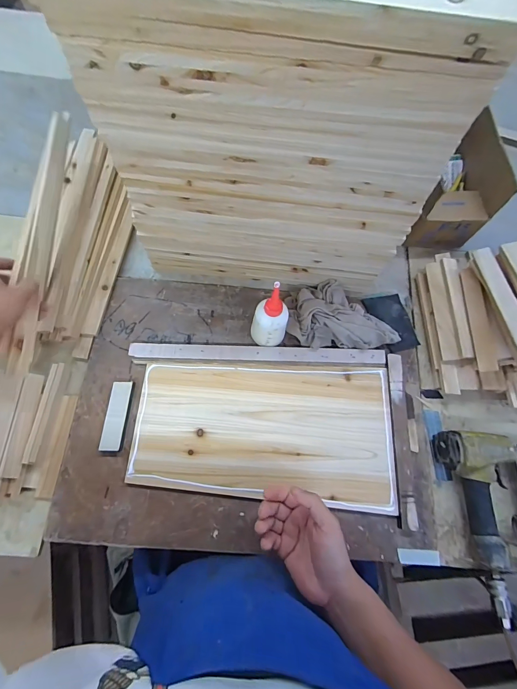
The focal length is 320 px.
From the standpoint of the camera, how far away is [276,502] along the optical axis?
0.436 m

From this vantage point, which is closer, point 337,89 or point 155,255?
point 337,89

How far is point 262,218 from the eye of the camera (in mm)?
498

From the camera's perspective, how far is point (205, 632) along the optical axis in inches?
12.08

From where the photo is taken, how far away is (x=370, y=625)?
36.3 cm

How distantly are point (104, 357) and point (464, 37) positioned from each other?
2.008 feet

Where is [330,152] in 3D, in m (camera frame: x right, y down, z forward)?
(0.088, -0.236, 0.398)

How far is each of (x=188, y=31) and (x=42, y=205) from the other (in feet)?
1.228

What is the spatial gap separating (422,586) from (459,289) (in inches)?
37.98

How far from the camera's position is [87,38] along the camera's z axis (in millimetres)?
305

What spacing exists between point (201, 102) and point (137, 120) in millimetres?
82

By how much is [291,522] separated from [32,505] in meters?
0.393

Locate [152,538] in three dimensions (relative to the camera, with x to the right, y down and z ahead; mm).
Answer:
(-159, 291, 486)

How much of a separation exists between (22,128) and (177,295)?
57.9cm

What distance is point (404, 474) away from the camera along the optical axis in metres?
0.520

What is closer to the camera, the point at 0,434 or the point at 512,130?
the point at 0,434

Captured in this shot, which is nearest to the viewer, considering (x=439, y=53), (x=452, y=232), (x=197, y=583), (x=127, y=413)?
(x=439, y=53)

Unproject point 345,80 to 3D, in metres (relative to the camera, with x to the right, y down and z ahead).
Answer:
(0.087, -0.264, 0.324)

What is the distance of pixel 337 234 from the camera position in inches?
20.36

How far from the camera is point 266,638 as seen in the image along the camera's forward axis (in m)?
0.298

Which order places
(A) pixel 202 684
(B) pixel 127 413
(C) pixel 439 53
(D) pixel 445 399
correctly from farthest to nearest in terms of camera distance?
(D) pixel 445 399 > (B) pixel 127 413 > (C) pixel 439 53 > (A) pixel 202 684

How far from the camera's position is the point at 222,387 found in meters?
0.564
